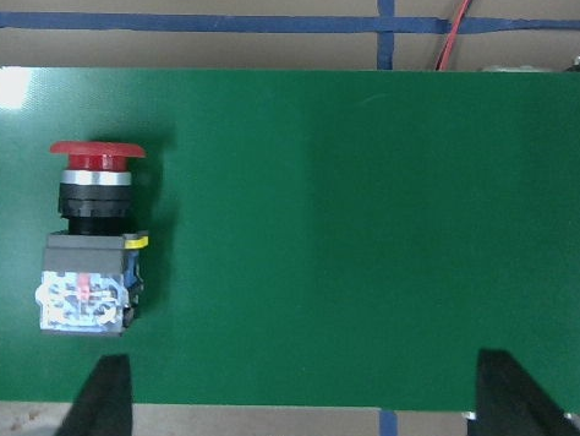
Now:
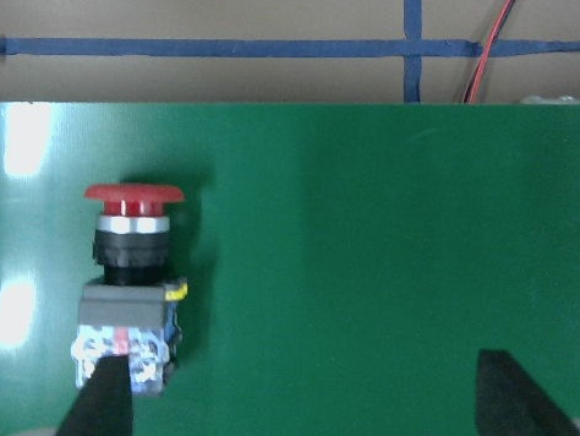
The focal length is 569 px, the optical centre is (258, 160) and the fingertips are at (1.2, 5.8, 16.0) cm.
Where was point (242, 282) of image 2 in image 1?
[203, 236]
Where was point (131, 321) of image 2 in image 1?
[93, 268]
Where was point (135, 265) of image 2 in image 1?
[97, 215]
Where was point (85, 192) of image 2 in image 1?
[50, 148]
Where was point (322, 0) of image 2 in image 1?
out of view
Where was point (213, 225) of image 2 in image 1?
[174, 184]
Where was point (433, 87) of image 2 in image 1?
[405, 61]
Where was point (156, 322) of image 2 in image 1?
[116, 269]
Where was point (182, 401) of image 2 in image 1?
[143, 344]
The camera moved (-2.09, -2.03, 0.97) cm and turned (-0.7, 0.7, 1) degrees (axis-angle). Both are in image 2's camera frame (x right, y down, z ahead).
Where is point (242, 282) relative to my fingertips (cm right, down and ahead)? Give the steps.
Match in image 1: (203, 236)
Lens distortion: small
Without the rotation = (203, 236) rotated by (0.7, -0.7, -1) degrees = (197, 230)
Disparity in y = 230 - 282 = -52 px
Pixels from centre = 230 - 160 = 70 px
Depth = (focal length × move down - pixels from centre × move ahead) / disparity = (569 × (-2.03) - 70 × 0.97) / (-52) = (-1155.07 - 67.9) / (-52) = -1222.97 / (-52) = 23.5 cm
Right of the camera = (x - centre x) × depth / focal length = (242 - 258) × 23.5 / 569 = -0.7 cm
Down from the camera = (y - centre y) × depth / focal length = (282 - 160) × 23.5 / 569 = 5.0 cm
Offset = (right, down, depth) - fingertips = (-0.7, 5.0, 23.5) - (1.2, 5.8, 16.0) = (-1.9, -0.8, 7.5) cm
Is that point where the fingertips would close? no
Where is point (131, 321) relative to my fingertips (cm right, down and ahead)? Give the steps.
Match in image 1: (93, 268)
Lens distortion: small
Without the rotation = (93, 268) rotated by (0.7, -0.7, -1) degrees = (88, 264)
Disparity in y = 264 - 321 = -57 px
Pixels from centre = 264 - 160 = 104 px
Depth = (focal length × move down - pixels from centre × move ahead) / disparity = (569 × (-2.03) - 104 × 0.97) / (-57) = (-1155.07 - 100.88) / (-57) = -1255.95 / (-57) = 22.0 cm
Right of the camera = (x - centre x) × depth / focal length = (131 - 258) × 22.0 / 569 = -4.9 cm
Down from the camera = (y - centre y) × depth / focal length = (321 - 160) × 22.0 / 569 = 6.2 cm
Offset = (right, down, depth) - fingertips = (-4.9, 6.2, 22.0) - (1.2, 5.8, 16.0) = (-6.1, 0.4, 6.0) cm
Is that point where the fingertips would close? no
